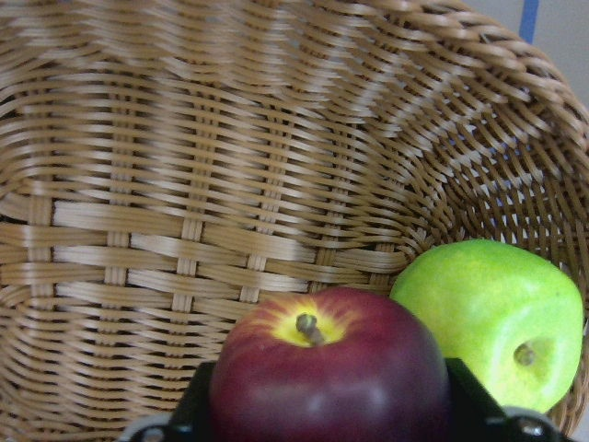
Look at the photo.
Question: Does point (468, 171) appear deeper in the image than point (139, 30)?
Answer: Yes

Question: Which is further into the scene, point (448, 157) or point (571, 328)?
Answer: Point (448, 157)

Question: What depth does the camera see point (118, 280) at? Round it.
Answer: Roughly 0.19 m

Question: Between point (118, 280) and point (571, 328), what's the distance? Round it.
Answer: Roughly 0.19 m

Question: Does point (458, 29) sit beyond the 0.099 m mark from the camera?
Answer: Yes

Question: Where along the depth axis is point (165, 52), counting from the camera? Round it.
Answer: Roughly 0.17 m

